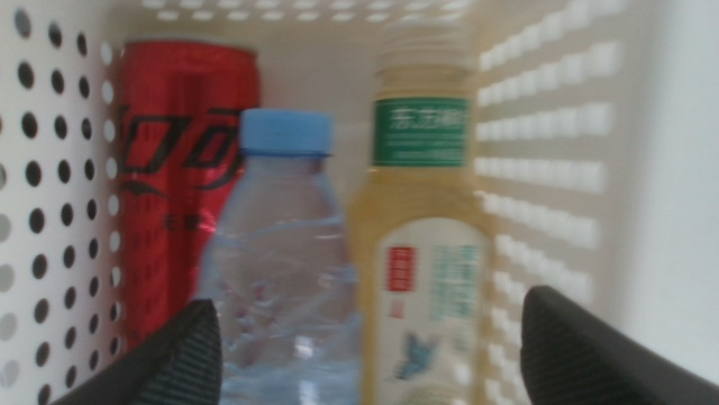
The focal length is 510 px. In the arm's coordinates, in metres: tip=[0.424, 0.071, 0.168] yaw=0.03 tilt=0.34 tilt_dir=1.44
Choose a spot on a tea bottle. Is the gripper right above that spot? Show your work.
Tea bottle: at (422, 248)
Where the gripper would land: (360, 278)
Offset right in the picture ≈ 0.025 m
Offset up in the picture ≈ 0.010 m
Picture right, in the arm's axes = (cos(yaw), sin(yaw)) = (cos(0.03), sin(0.03)) = (1.000, 0.030)
Picture up, in the arm's axes = (-sin(yaw), cos(yaw)) = (-0.030, 1.000)
Move = offset right × picture right + offset up × picture up = 0.025 × (1.000, 0.030) + 0.010 × (-0.030, 1.000) = (0.025, 0.011) m
New position = tip + move = (0.424, 0.071) + (0.025, 0.011) = (0.449, 0.082) m
Distance to move = √(0.025² + 0.011²) = 0.027 m
Lined up (within 0.02 m)? 0.027 ≥ 0.02, so no
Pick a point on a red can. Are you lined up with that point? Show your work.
Red can: at (185, 158)
Where the gripper would land: (360, 278)
Offset right in the picture ≈ -0.070 m
Offset up in the picture ≈ 0.048 m
Picture right, in the arm's axes = (cos(yaw), sin(yaw)) = (cos(0.03), sin(0.03)) = (1.000, 0.030)
Picture up, in the arm's axes = (-sin(yaw), cos(yaw)) = (-0.030, 1.000)
Move = offset right × picture right + offset up × picture up = -0.070 × (1.000, 0.030) + 0.048 × (-0.030, 1.000) = (-0.071, 0.046) m
New position = tip + move = (0.424, 0.071) + (-0.071, 0.046) = (0.353, 0.117) m
Distance to move = √((-0.071)² + 0.046²) = 0.085 m
Lined up (within 0.02 m)? 0.085 ≥ 0.02, so no
